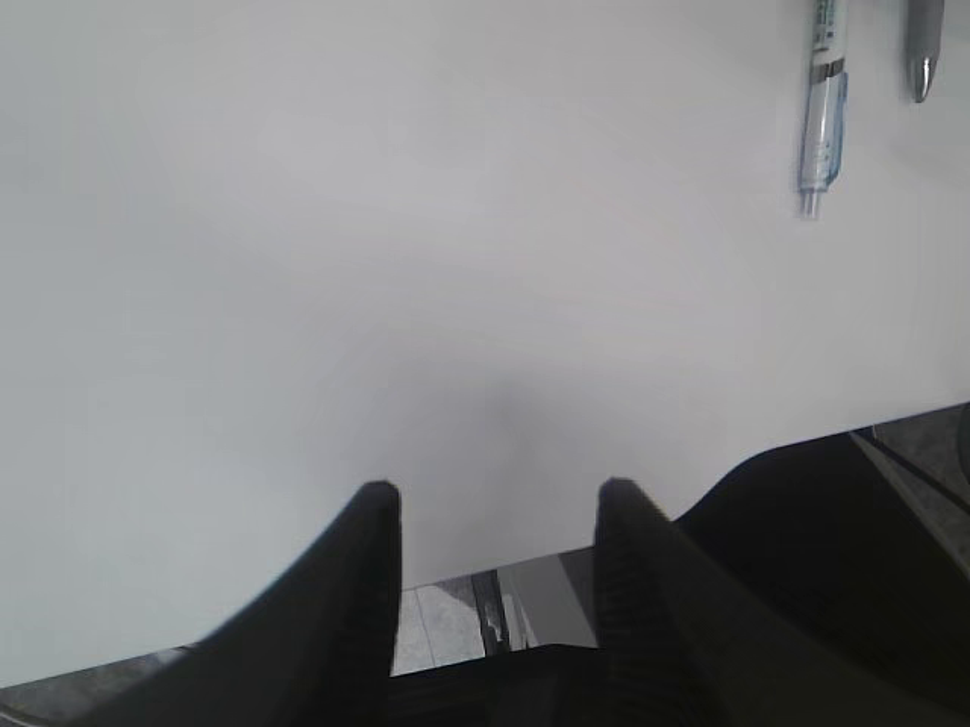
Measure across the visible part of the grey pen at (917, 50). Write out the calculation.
True span ≈ 1.3 cm
Opposite edges: (903, 49), (940, 52)
Apparent span = √((940 - 903)² + (52 - 49)²) = 37 px
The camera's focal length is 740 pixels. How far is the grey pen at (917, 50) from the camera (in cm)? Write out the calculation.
Distance from the camera = focal length · true span / apparent span = 740 · 1.3 / 37 = 26.0 cm
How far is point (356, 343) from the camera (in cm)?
28.4
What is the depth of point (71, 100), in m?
0.258
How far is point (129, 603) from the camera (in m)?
0.299
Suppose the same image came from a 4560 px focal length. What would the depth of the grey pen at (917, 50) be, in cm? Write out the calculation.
Distance from the camera = focal length · true span / apparent span = 4560 · 1.3 / 37 = 160.2 cm
